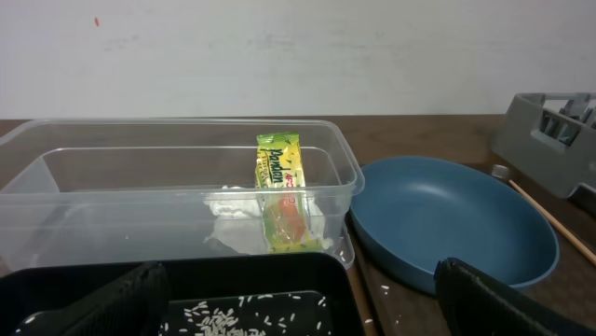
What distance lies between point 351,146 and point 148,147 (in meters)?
0.320

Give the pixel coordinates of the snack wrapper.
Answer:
(282,182)

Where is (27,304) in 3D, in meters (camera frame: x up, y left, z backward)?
(-0.105, 0.211, -0.232)

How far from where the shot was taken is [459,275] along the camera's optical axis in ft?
0.274

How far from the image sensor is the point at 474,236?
338 millimetres

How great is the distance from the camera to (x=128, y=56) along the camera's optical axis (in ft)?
1.683

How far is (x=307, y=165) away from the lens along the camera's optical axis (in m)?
0.360

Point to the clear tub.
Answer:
[177,187]

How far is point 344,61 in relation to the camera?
57.9cm

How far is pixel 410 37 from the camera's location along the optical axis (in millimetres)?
577

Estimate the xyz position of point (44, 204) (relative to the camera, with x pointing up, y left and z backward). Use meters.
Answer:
(-0.025, 0.177, -0.207)

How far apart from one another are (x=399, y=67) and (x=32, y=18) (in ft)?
2.073

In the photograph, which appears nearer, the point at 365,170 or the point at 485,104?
the point at 365,170

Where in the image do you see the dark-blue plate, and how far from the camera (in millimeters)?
(447, 219), 363 millimeters

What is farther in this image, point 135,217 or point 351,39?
point 351,39

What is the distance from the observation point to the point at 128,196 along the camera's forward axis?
214 mm

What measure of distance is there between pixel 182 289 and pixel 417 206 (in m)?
0.281

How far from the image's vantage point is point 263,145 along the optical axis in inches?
12.85

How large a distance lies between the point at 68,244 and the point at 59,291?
3.6cm

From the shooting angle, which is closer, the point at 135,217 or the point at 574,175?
the point at 135,217
